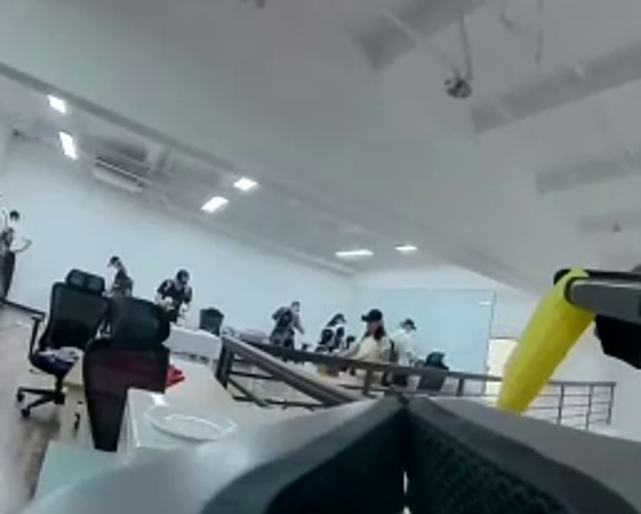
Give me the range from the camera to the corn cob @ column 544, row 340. ~272 millimeters
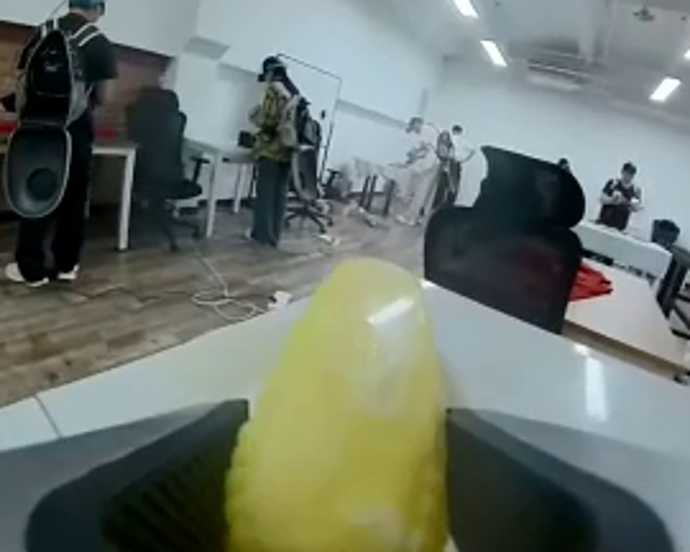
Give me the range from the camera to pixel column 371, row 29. ~4139 millimeters
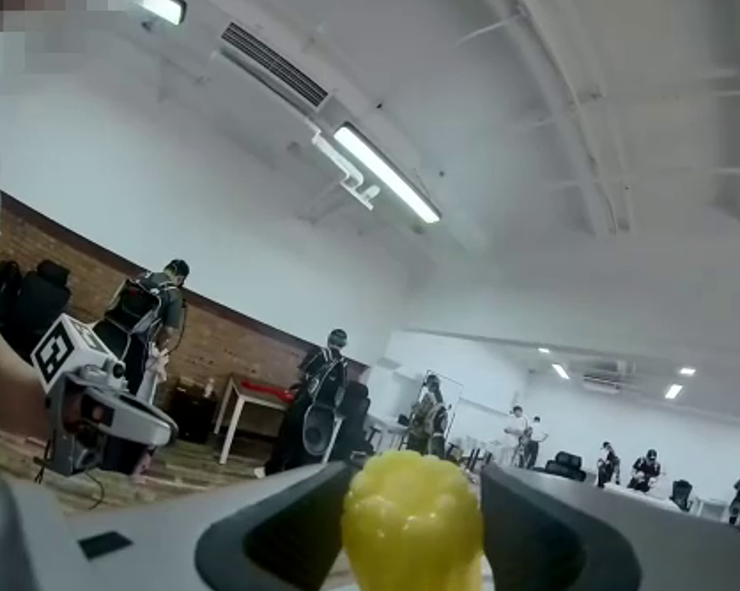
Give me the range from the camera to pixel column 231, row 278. ~2857 millimeters
